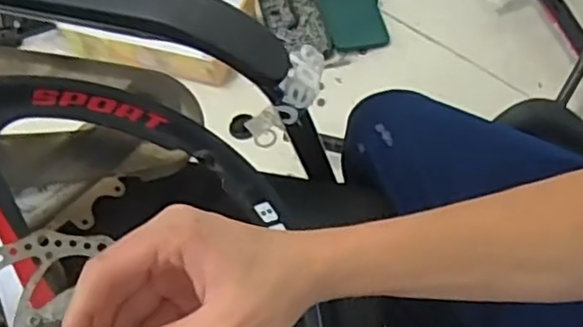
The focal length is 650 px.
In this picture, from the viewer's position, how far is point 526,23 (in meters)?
1.370

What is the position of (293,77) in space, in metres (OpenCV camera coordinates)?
(0.003, -0.070, 0.548)

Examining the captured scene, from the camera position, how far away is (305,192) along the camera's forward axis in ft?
2.078

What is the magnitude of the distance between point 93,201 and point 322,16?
85.3 cm

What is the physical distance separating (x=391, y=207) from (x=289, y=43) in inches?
32.42

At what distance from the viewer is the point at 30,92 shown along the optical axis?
0.498 metres

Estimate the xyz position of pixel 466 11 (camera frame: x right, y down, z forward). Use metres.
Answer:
(0.370, -0.314, 1.370)

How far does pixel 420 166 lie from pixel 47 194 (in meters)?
0.321

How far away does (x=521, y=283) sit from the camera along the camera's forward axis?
1.165 ft

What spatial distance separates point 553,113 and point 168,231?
0.960 metres

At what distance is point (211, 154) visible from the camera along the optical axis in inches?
21.35

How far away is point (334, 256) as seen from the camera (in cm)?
33.8

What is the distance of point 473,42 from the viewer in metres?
1.342

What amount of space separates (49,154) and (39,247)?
12.3 cm

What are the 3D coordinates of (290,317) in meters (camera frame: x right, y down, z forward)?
(0.000, 0.081, 0.332)

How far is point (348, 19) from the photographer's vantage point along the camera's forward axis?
4.536 ft

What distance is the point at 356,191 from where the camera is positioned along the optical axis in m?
0.620
